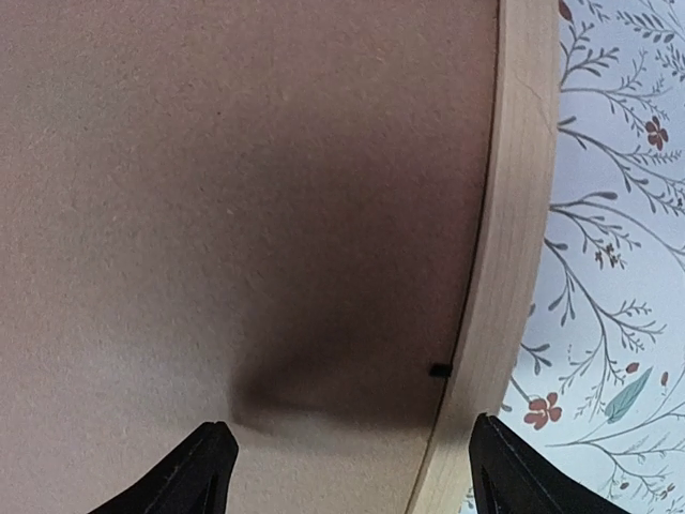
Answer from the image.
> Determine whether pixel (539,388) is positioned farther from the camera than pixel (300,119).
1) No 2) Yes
2
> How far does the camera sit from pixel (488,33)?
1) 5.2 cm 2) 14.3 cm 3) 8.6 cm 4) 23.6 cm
3
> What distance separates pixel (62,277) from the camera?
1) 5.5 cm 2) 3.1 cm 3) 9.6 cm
3
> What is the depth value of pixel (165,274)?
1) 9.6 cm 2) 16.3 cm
1
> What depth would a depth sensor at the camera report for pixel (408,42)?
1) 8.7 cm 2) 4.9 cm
1
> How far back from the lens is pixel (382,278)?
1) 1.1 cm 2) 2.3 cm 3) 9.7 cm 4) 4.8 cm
3
